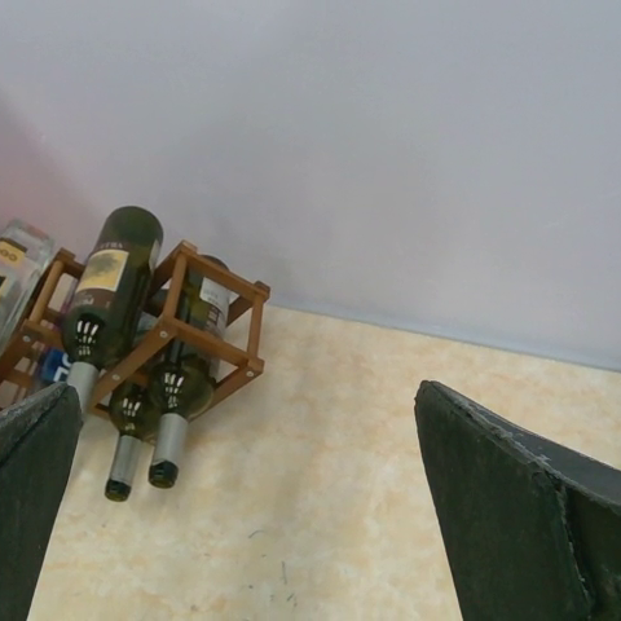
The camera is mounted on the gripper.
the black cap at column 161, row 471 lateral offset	Left by 9.3 cm
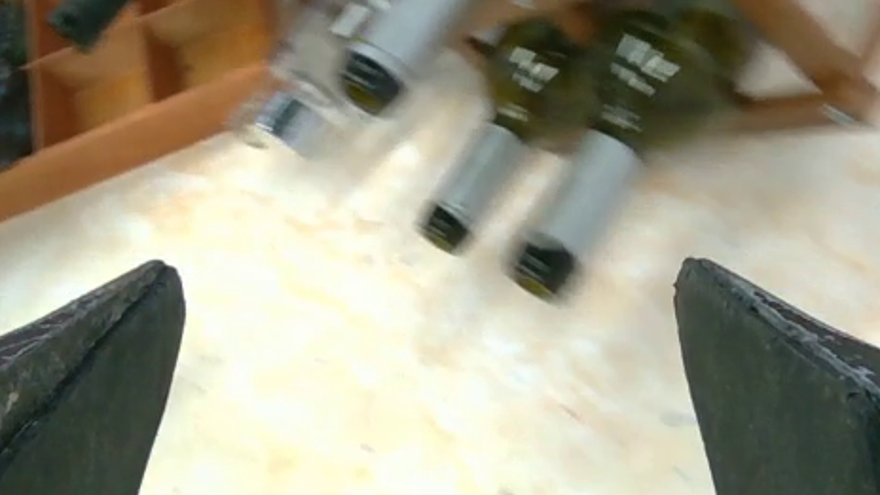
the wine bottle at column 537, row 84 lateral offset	Right by 5.1 cm
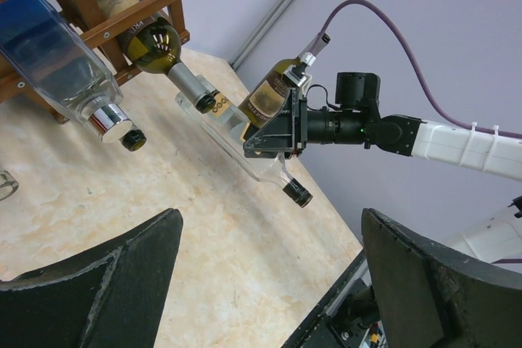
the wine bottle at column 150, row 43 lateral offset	Left by 15.6 cm
